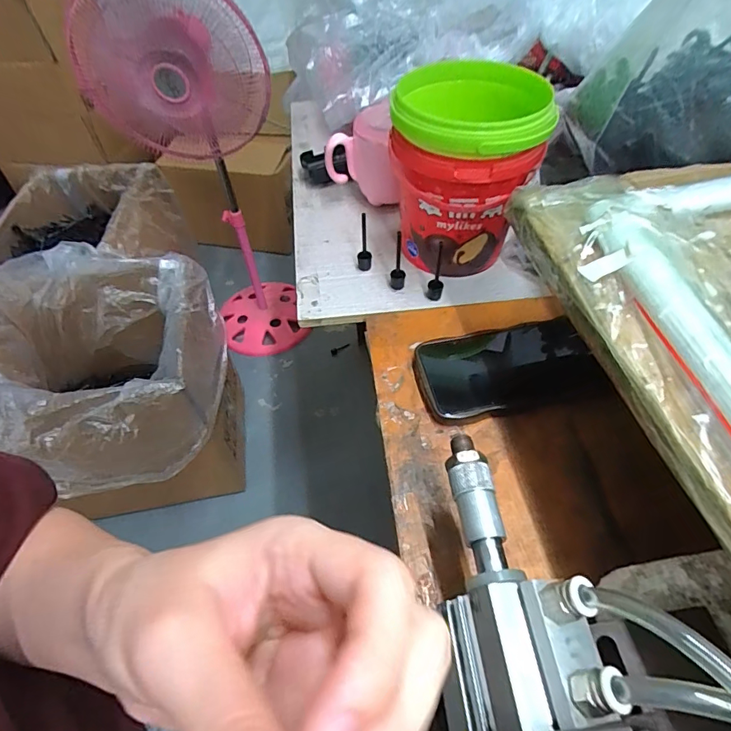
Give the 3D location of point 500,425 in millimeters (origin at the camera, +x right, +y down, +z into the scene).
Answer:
(104, 46, 349)

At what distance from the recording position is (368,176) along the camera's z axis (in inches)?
20.21

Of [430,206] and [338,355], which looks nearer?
[430,206]

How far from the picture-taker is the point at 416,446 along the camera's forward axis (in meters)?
0.343

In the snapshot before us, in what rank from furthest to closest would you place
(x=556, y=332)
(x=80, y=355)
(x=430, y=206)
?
(x=80, y=355) → (x=556, y=332) → (x=430, y=206)

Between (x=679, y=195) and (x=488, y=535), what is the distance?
232mm

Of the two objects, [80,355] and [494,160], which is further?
[80,355]

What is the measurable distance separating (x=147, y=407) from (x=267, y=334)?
2.217 ft

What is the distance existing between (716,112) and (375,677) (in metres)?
0.418

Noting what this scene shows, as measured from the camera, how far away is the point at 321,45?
1.659 ft

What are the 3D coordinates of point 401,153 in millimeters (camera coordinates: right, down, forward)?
(30, -178, 377)

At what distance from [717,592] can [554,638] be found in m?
0.109

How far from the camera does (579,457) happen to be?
334 millimetres

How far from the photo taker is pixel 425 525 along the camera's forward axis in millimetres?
305

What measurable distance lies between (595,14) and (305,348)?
98.6 cm

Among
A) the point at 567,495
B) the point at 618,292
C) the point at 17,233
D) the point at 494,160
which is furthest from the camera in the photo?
the point at 17,233

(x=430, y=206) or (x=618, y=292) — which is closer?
(x=618, y=292)

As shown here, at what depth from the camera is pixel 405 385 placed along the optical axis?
14.87 inches

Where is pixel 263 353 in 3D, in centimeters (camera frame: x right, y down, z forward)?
(-30.3, -3.6, 134.0)

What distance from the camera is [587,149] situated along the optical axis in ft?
1.212

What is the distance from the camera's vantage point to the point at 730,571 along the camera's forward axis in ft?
0.758

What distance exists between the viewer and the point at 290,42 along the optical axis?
1.742 ft

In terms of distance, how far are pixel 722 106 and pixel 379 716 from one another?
42.9 cm
